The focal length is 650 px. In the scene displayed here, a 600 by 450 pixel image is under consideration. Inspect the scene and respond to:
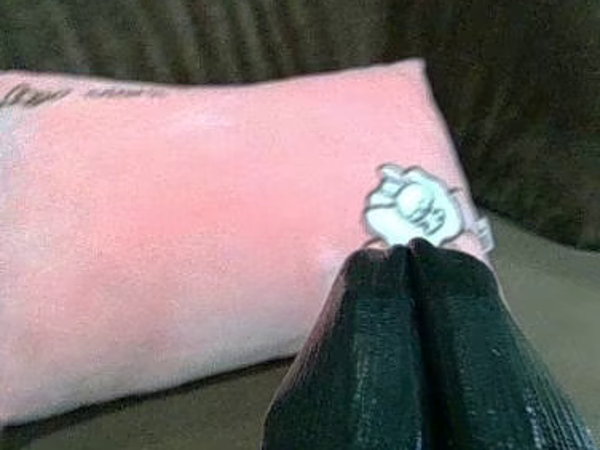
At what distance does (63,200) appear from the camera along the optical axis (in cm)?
43.5

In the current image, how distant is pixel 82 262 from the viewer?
16.43 inches

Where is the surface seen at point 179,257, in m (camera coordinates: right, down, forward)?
(-0.075, 0.020, 0.420)

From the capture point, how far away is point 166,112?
1.571ft

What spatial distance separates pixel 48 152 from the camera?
45.2 centimetres

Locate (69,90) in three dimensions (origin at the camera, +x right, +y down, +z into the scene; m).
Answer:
(-0.167, -0.098, 0.486)

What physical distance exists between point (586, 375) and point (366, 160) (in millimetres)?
222

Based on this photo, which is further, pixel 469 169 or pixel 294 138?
pixel 469 169

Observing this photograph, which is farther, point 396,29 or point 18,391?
point 396,29

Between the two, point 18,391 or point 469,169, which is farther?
point 469,169

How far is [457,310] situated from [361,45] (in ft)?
1.83

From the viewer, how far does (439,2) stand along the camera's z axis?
0.57m

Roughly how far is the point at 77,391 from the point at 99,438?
52 millimetres

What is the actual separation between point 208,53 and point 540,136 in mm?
300

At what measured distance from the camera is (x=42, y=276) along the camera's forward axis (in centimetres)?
41.5

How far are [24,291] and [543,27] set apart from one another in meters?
0.43

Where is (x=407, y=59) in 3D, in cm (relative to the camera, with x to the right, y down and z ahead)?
(10.0, -15.3, 59.9)

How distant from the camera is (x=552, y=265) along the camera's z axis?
56.1cm

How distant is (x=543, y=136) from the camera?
0.56 metres

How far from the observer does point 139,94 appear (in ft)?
1.61

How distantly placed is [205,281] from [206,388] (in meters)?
0.09
